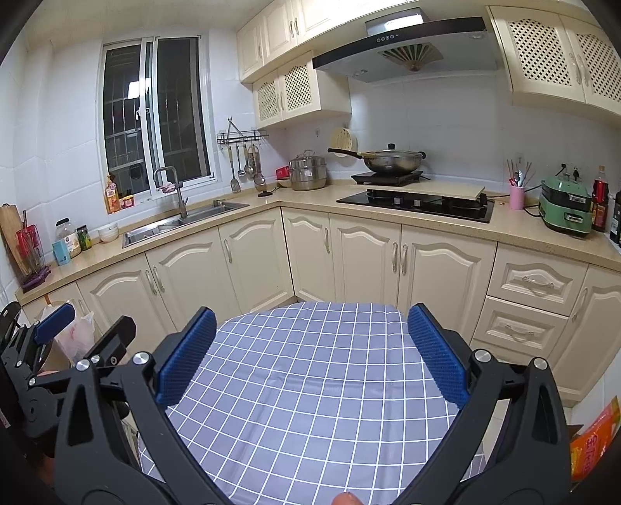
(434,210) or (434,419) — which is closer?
(434,419)

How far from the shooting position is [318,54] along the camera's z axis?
1.205 meters

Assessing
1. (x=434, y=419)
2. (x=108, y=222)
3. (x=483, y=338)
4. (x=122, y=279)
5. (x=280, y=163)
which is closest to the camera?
(x=434, y=419)

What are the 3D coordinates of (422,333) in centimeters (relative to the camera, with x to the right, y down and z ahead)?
(5.3, 4.4, 9.9)

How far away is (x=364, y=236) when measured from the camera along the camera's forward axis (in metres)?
1.104

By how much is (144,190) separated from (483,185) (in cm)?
225.3

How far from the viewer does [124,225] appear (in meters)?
1.296

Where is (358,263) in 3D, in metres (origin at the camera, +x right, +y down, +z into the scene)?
(0.231, 0.113, 1.189)

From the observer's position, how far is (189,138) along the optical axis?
1594mm

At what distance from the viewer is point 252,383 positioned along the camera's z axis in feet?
1.186

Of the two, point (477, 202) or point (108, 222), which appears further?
point (108, 222)

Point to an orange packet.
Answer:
(594,439)

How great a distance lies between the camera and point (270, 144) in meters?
2.003

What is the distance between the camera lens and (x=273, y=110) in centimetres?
167.3

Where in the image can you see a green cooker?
(567, 210)

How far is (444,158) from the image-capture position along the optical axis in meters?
1.184

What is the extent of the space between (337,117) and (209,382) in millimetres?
1791

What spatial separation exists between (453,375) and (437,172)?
1445 mm

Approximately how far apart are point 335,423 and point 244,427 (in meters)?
0.140
